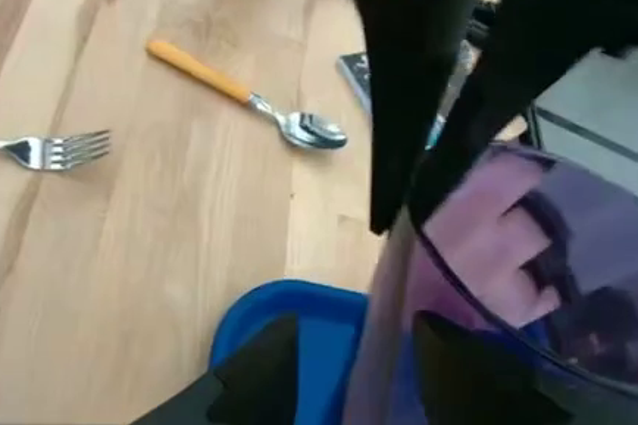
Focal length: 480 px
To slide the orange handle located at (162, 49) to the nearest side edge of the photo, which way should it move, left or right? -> Left.
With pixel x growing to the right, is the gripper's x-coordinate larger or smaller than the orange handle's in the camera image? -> Larger.
